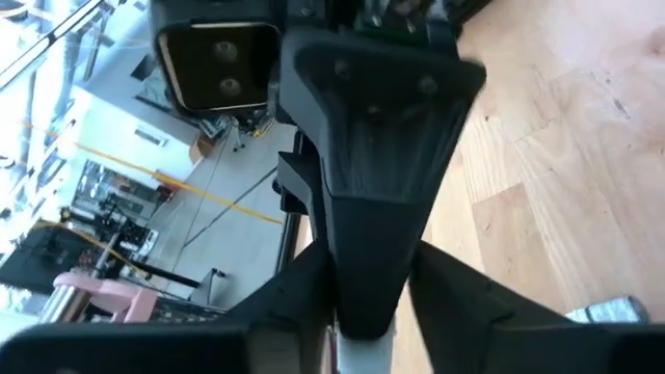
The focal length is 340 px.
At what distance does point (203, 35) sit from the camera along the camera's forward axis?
0.398 ft

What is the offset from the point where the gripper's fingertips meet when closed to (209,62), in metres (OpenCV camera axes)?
(-0.060, -0.069, 0.022)

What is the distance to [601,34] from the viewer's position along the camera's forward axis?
0.285 meters

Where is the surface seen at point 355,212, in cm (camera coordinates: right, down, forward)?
(0.5, 0.6, 8.7)

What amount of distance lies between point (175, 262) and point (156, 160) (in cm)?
171.5

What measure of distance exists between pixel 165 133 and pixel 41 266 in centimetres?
287.8

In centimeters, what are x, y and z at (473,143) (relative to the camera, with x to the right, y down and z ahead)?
(14.1, -4.8, 34.3)

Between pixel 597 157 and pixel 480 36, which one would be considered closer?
pixel 597 157

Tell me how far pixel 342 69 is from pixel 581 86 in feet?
0.920

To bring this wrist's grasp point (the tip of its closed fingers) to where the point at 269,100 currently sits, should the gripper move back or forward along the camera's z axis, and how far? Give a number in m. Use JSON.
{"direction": "forward", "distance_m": 0.043}

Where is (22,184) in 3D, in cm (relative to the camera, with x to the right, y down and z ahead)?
(-370.6, -7.5, 394.4)

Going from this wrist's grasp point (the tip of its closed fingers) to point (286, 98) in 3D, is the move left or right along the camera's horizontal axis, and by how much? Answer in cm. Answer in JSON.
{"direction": "left", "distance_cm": 2.6}

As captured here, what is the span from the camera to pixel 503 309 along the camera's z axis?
62 mm

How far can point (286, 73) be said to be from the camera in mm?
98

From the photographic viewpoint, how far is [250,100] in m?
0.155

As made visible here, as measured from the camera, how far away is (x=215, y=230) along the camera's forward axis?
3.913 meters

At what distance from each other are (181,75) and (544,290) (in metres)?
0.254

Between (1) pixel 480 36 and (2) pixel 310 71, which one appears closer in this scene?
(2) pixel 310 71

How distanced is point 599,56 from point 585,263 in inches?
7.07

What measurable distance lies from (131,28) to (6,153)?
2156mm

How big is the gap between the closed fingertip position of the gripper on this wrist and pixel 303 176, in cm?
4.1

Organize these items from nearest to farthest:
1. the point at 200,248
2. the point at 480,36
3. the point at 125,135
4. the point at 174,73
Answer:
the point at 174,73 → the point at 480,36 → the point at 200,248 → the point at 125,135

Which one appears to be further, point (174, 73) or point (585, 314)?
point (585, 314)

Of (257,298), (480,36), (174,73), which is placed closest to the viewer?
(257,298)

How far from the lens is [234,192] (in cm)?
397.7

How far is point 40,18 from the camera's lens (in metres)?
3.971

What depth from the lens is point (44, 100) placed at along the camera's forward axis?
14.143 feet
